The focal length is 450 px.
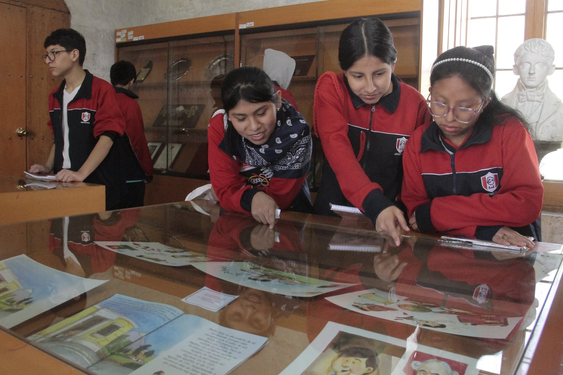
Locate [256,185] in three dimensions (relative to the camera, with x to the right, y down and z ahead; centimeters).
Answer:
(-9, -1, 167)

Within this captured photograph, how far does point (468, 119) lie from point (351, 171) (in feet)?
1.20

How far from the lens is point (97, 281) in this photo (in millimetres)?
753

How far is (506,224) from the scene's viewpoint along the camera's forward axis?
1.23 m

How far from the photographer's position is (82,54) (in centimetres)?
232

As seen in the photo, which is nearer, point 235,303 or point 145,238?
point 235,303

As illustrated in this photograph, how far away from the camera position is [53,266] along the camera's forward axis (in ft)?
2.76

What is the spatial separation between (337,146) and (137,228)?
0.68 m

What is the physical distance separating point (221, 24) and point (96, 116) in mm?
1839

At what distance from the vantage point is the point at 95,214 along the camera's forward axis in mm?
1325

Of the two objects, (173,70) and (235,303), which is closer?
(235,303)

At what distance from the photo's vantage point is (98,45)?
4.38 metres

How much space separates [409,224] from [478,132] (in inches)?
13.1

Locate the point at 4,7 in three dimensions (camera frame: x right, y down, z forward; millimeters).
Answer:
(-2192, -1429, 3513)

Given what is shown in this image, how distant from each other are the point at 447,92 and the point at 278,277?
2.54 feet

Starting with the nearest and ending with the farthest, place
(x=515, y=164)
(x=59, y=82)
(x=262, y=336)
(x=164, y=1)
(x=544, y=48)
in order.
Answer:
1. (x=262, y=336)
2. (x=515, y=164)
3. (x=544, y=48)
4. (x=59, y=82)
5. (x=164, y=1)

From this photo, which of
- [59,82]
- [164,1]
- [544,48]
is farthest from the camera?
[164,1]

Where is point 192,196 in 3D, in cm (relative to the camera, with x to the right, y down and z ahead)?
(-37, 4, 183)

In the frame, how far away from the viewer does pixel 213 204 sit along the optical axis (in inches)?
65.8

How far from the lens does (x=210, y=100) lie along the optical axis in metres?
4.09

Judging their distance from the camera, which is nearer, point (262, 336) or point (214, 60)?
point (262, 336)

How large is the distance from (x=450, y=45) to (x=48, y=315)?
3392mm

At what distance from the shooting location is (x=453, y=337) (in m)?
0.56
